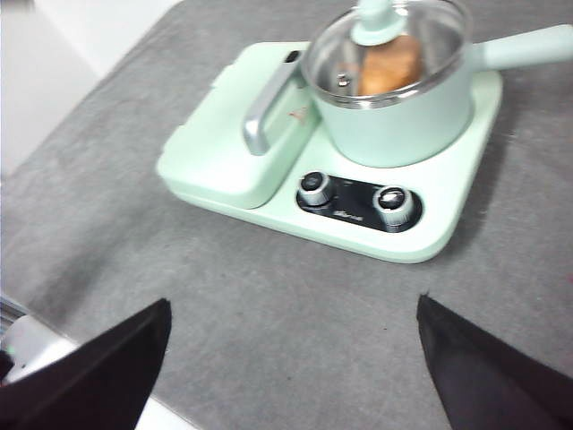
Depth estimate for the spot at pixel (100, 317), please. approximately 49.9 centimetres
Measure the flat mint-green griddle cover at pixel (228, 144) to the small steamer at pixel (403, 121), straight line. approximately 20.5 centimetres
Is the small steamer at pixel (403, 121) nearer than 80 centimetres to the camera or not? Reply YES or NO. YES
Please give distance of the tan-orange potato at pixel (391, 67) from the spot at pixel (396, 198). approximately 12.0 centimetres
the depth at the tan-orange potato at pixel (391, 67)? approximately 37.1 centimetres
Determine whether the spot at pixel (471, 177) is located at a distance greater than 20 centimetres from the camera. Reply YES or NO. YES
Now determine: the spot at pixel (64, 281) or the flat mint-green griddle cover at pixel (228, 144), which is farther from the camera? the spot at pixel (64, 281)
